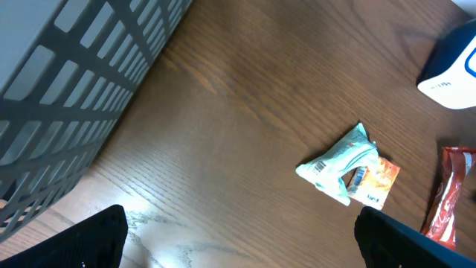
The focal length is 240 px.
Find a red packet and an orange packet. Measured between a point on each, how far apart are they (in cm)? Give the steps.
Red packet: at (439, 230), depth ~ 40.8 cm
Orange packet: at (370, 184), depth ~ 36.2 cm
Offset across the image ~ 16.7 cm
Depth offset = 40.8 - 36.2 = 4.6 cm
Straight-line distance = sqrt(offset across the image**2 + depth offset**2) = sqrt(16.7**2 + 4.6**2) = 17.3 cm
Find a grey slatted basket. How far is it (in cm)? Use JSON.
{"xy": [68, 88], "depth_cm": 14.5}
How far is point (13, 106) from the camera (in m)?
0.110
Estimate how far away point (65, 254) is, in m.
0.066
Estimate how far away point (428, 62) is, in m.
0.405
